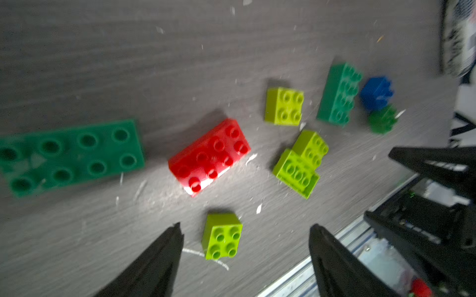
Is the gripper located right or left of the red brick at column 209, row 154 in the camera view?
Right.
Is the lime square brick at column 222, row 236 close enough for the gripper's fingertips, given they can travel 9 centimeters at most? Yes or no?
Yes.
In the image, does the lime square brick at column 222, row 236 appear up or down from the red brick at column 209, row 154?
Down.
